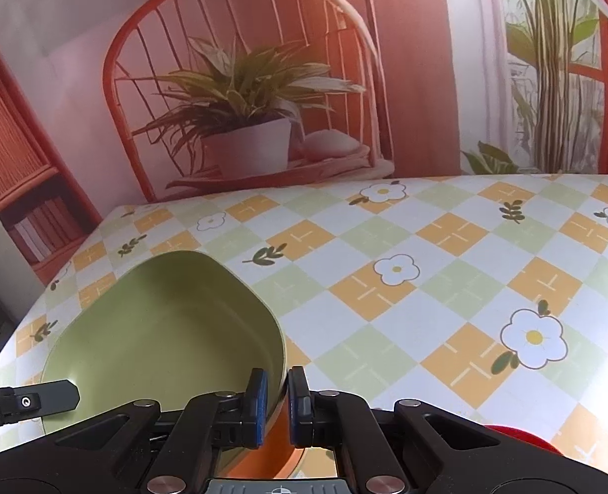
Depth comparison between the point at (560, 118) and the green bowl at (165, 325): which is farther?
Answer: point at (560, 118)
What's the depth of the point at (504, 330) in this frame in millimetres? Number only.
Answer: 251
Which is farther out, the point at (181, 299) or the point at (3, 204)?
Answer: point at (3, 204)
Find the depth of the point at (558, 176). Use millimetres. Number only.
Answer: 411
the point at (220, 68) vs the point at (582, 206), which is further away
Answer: point at (220, 68)
